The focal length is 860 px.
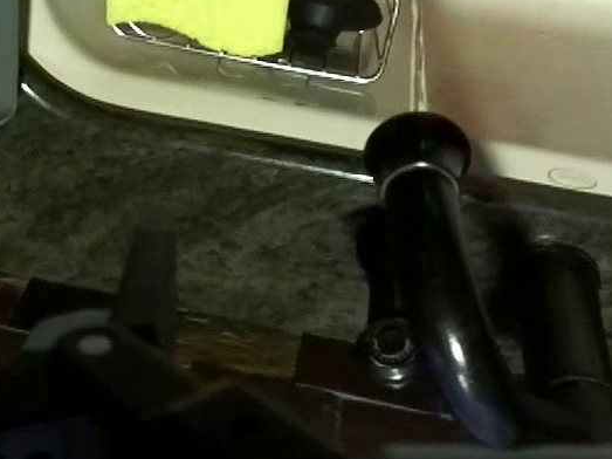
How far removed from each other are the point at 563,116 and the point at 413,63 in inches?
4.19

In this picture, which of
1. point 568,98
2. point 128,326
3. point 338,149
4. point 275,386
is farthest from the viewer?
point 568,98

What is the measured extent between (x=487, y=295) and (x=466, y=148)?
31.1cm

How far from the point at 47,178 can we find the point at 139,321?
17.74 inches

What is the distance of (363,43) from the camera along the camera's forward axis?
0.57 metres

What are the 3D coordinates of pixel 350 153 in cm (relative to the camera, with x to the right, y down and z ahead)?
(2.7, -4.7, 53.6)

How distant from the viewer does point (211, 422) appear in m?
0.09

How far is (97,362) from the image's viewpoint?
0.364 feet

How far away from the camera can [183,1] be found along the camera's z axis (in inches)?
20.44

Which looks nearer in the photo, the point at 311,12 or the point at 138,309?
the point at 138,309

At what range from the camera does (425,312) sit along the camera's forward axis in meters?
0.25

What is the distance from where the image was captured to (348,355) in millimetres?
604

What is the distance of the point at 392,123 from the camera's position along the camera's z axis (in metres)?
0.27

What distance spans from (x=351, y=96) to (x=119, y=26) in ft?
0.52

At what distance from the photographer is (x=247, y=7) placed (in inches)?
20.49

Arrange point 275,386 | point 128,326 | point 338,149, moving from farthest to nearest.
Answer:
point 275,386 > point 338,149 > point 128,326

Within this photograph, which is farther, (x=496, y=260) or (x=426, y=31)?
(x=426, y=31)

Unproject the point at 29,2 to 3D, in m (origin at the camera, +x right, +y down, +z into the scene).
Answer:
(-0.169, -0.139, 0.507)

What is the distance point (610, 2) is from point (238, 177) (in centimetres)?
33.6

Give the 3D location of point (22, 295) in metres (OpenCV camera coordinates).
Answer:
(-0.199, 0.046, 0.593)

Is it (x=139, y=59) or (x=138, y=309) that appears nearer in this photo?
(x=138, y=309)

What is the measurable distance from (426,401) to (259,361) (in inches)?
4.45

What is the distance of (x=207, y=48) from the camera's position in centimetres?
54.6
